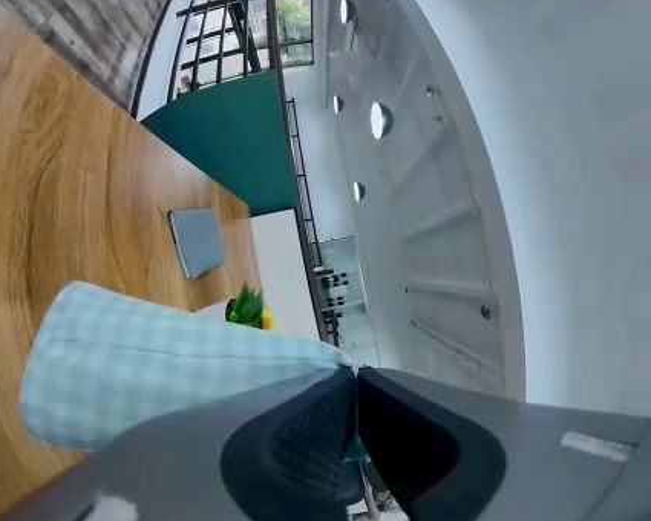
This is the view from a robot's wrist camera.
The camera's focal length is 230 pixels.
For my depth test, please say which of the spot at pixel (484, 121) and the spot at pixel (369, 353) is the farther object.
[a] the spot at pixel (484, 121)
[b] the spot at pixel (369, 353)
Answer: [b] the spot at pixel (369, 353)
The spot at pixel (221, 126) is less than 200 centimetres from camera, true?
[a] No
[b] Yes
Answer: [b] Yes
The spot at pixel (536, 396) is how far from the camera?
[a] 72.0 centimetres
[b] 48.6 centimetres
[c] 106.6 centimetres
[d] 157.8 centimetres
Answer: [c] 106.6 centimetres
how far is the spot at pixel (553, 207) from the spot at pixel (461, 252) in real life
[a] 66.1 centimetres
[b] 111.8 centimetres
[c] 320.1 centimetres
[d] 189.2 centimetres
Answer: [d] 189.2 centimetres
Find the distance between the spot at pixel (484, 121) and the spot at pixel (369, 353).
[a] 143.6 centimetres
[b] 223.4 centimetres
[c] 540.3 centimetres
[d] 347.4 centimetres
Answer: [c] 540.3 centimetres
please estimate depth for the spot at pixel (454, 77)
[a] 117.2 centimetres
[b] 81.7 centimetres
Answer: [a] 117.2 centimetres
